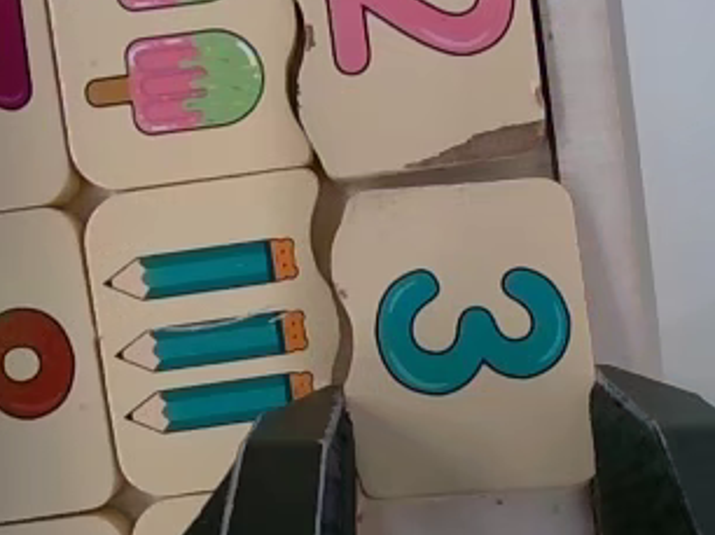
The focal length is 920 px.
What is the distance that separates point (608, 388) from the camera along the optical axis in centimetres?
9.3

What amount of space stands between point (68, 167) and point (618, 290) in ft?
0.217

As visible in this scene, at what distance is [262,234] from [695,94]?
0.177 ft

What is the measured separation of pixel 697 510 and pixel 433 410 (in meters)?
0.035

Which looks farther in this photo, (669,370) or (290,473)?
(669,370)

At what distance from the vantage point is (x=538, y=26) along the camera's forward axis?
0.363 ft

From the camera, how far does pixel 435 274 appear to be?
102mm

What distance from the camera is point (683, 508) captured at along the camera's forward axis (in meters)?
0.070

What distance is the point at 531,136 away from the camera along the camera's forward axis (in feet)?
0.354

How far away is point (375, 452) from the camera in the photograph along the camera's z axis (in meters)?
0.099

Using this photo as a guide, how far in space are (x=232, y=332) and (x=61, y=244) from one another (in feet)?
0.073

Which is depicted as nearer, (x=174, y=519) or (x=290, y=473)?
(x=290, y=473)

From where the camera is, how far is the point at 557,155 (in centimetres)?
10.9

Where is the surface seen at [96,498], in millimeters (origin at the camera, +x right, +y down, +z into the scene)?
(-31, 27, 107)

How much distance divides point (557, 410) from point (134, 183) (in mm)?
55

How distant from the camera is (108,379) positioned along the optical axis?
10.7 centimetres

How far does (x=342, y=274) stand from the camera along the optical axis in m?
0.104

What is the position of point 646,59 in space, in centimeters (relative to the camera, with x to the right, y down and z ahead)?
(3.4, -2.4, 10.9)

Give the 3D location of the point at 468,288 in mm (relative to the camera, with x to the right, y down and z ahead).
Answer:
(12, 2, 101)

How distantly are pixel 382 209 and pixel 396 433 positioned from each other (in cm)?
2.5

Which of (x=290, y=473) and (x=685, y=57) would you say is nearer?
(x=290, y=473)
